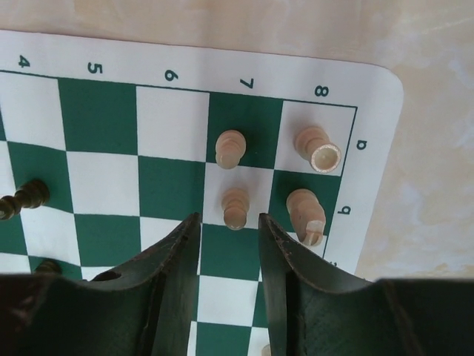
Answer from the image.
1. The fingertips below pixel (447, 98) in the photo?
Yes.
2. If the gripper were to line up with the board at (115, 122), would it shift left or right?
Left.
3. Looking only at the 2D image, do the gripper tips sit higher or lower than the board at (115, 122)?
Lower.
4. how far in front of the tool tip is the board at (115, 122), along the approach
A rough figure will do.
4 cm.
